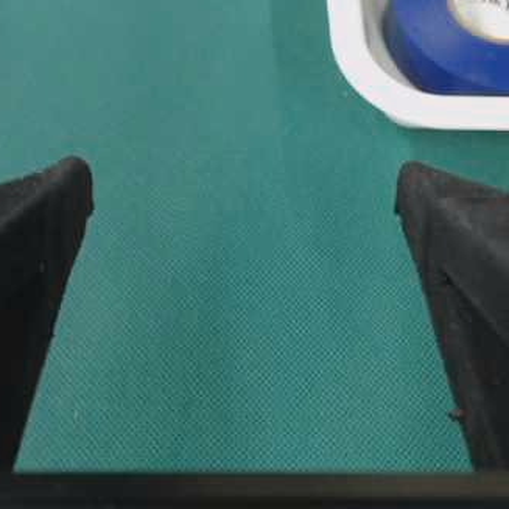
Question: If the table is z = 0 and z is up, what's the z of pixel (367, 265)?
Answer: 0.0 cm.

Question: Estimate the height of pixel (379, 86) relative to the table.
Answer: 3.5 cm.

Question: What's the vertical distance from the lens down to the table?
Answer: 27.5 cm.

